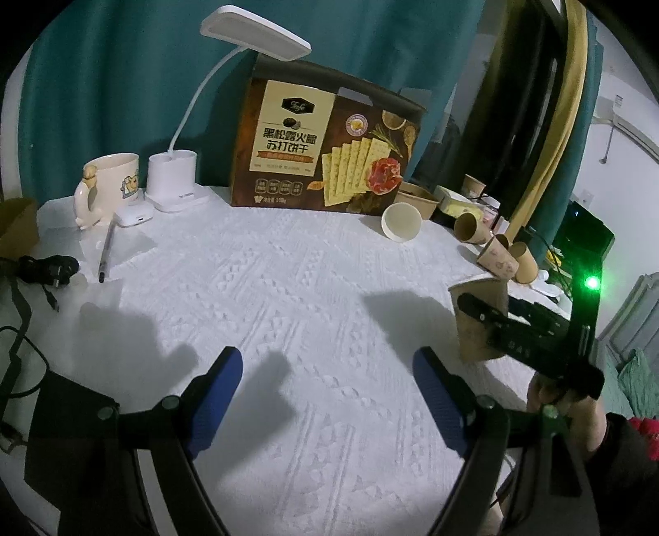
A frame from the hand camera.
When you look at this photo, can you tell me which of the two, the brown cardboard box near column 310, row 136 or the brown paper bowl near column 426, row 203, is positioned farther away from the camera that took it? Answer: The brown paper bowl lies farther out.
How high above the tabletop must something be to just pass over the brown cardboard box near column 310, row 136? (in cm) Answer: It reaches 23.8 centimeters.
